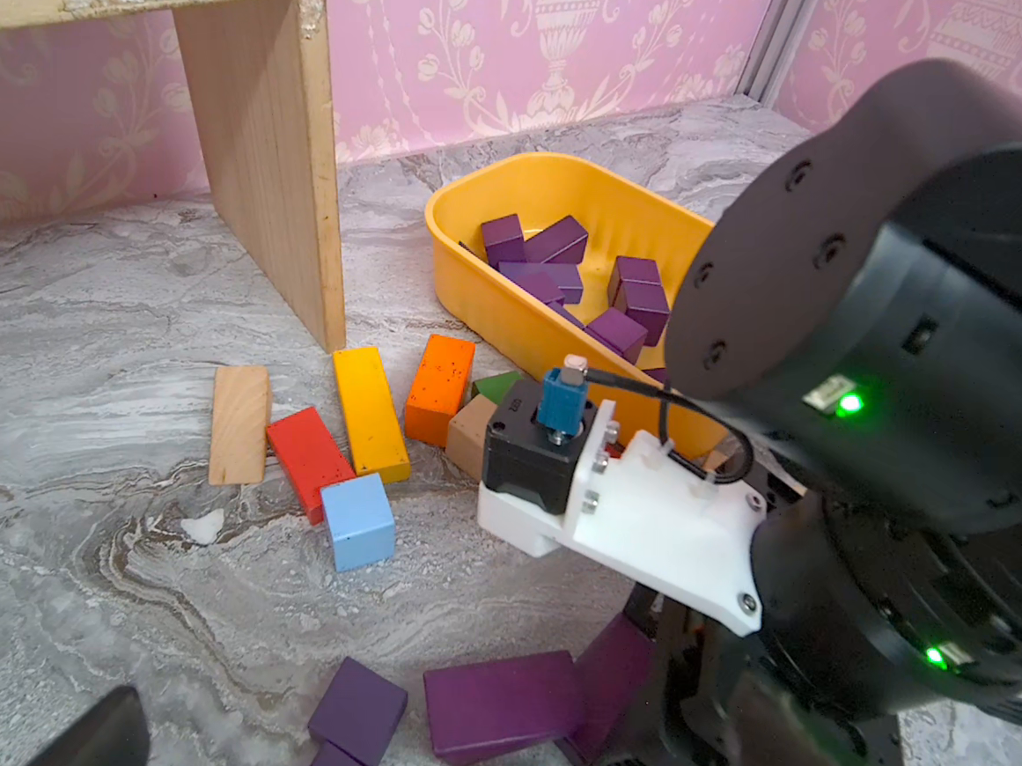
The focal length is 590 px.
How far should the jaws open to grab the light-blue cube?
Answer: Roughly 3.0 centimetres
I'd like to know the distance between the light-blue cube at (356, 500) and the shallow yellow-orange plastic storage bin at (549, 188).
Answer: Roughly 30.2 centimetres
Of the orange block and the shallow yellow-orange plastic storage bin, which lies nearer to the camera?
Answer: The orange block
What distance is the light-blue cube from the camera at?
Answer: Roughly 28.9 centimetres
